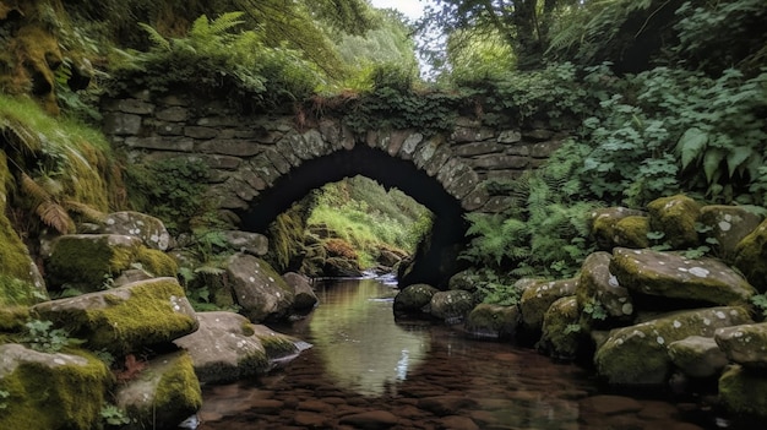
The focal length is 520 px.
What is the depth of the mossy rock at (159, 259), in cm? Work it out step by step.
Edges: (135, 256), (177, 270)
True span ≈ 40.2 cm
Apparent span = sqrt((177 - 135)^2 + (270 - 256)^2) = 44 px
Distance = focal length * true span / apparent span = 520 * 40.2 / 44 = 475.1 cm
